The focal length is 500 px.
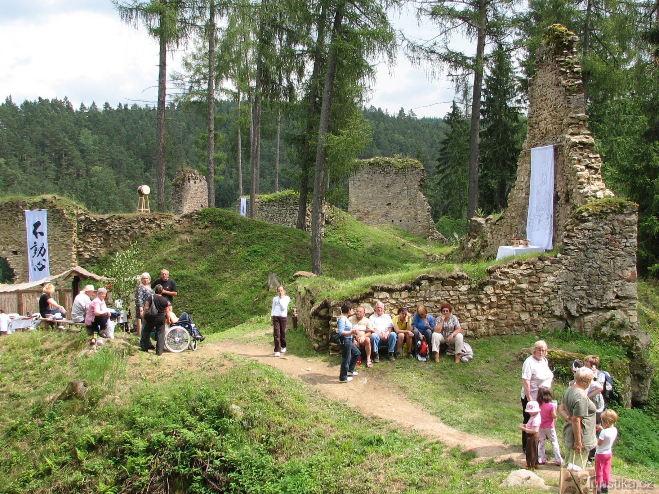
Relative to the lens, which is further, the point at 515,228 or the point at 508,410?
the point at 515,228

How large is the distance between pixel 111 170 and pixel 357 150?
5248cm

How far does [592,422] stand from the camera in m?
4.85

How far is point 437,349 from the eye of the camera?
9145 mm

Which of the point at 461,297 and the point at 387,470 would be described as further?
the point at 461,297

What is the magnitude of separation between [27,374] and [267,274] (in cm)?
964

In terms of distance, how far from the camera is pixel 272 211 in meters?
28.5

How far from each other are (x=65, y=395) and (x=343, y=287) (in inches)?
207

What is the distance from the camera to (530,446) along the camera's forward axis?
5.21 m

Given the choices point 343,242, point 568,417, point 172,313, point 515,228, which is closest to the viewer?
point 568,417

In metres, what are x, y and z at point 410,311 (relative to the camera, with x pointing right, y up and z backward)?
(1.60, -1.27, -9.74)

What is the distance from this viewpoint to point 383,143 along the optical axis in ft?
254

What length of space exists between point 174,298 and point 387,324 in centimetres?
881

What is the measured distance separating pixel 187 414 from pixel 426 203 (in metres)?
23.3

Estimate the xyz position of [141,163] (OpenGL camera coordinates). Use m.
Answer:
(-24.90, 11.02, -66.65)

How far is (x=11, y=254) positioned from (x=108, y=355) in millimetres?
12234

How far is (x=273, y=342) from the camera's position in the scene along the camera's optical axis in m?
11.0

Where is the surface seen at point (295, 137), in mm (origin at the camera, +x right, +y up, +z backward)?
(-1327, 4280, -19481)

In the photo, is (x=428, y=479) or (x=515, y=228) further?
(x=515, y=228)

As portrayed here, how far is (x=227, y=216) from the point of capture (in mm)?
19772

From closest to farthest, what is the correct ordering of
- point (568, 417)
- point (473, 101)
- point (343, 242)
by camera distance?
point (568, 417), point (473, 101), point (343, 242)

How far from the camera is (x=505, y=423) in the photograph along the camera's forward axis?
675 cm

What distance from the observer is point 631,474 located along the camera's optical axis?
536cm
